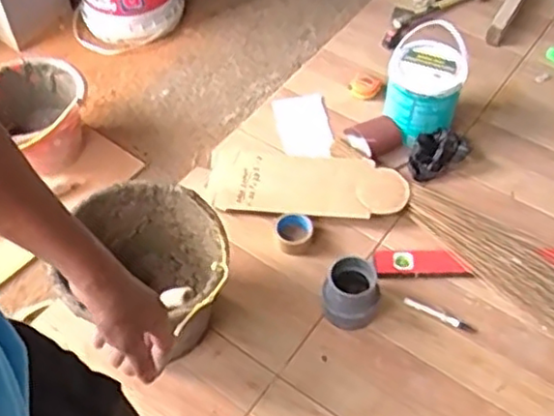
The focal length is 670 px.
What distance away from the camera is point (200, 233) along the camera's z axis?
1314 millimetres

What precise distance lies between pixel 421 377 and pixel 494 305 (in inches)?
9.33

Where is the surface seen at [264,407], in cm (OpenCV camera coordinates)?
(-2.4, 38.4, 128.7)

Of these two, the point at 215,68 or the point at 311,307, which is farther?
the point at 215,68

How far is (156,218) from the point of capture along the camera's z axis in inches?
53.60

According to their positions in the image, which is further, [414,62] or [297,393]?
[414,62]

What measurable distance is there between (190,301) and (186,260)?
0.955 feet

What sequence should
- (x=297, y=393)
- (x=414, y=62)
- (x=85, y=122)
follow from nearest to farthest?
(x=297, y=393) < (x=414, y=62) < (x=85, y=122)

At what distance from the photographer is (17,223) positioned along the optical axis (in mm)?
539

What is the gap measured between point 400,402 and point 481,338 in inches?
9.07

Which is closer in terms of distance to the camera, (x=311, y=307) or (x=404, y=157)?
(x=311, y=307)

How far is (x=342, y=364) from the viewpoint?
4.404 feet

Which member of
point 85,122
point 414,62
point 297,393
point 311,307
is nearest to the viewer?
point 297,393

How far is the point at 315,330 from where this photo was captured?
4.547 feet

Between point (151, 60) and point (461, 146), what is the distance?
906 mm

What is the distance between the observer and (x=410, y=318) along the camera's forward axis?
55.45 inches

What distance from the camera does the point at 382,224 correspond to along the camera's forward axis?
1535mm

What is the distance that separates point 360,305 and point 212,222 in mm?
355

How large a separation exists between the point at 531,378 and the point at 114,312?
99.0 cm

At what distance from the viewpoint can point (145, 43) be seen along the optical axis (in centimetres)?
197.0

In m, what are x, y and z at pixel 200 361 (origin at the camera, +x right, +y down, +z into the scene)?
(-0.154, 0.309, 1.347)

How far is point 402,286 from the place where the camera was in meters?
1.461

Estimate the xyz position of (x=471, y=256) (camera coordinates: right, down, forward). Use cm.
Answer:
(41.8, 10.5, 145.4)
